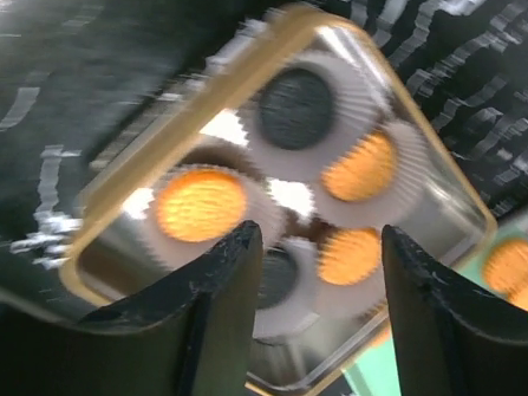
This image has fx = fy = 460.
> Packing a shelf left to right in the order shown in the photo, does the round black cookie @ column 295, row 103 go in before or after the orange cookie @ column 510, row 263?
Before.
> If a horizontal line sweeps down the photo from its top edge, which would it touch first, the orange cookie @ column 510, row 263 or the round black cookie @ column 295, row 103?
The round black cookie.
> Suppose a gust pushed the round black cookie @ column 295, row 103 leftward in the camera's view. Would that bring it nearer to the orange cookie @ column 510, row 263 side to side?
No.
